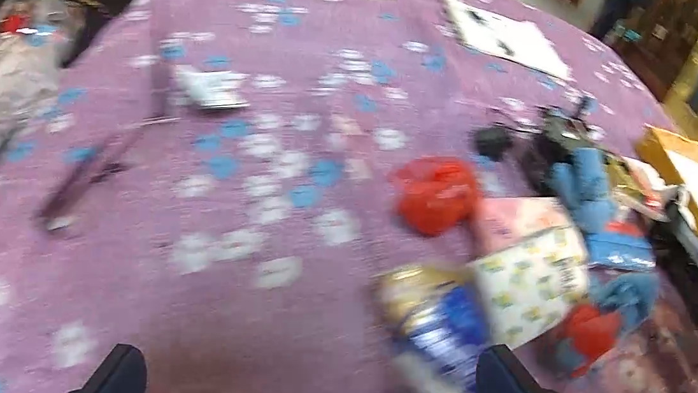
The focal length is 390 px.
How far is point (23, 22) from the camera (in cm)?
72.8
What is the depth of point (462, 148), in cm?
31.1
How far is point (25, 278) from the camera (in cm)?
19.8
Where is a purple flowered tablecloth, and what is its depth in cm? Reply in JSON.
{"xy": [249, 249], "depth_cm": 23.2}
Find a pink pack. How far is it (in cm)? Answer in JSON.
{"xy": [520, 217], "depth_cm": 23.6}
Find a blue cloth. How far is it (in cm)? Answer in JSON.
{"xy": [590, 185], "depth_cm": 22.1}
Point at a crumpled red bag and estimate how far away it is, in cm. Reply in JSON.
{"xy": [434, 195], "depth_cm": 23.2}
